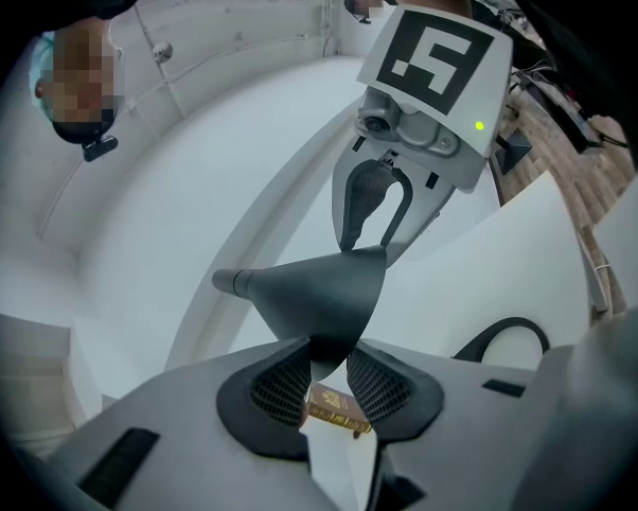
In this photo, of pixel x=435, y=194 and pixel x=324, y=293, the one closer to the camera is pixel x=435, y=194.
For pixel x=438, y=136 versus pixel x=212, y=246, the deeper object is pixel x=212, y=246.
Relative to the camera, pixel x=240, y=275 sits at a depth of 8.7 inches.
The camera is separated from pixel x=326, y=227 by 28.7 inches.
